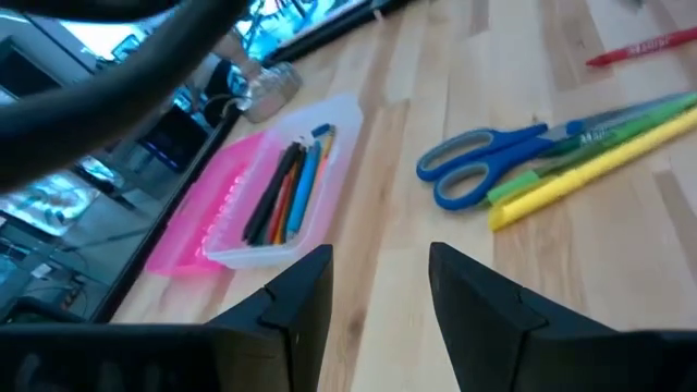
To push the red crayon seen at (x=681, y=37) off the nearer of the photo's left and right edges, which side of it do I poke, left or right? -> Left.
Loading items starting from the right side of the image, is the red crayon seen at (x=681, y=37) loaded after or before the yellow pencil seen at (x=506, y=211)? -> Before.
Pushing the green pen seen at (x=667, y=110) rightward: does that bring it nearer the image centre? -> No.
Assuming x increases rightward, does the green pen seen at (x=667, y=110) have a larger x-coordinate than the image's centre pixel? -> Yes.
Swiping the yellow pencil seen at (x=506, y=211) toward the gripper: right or left, from the camera's view? -> Left.
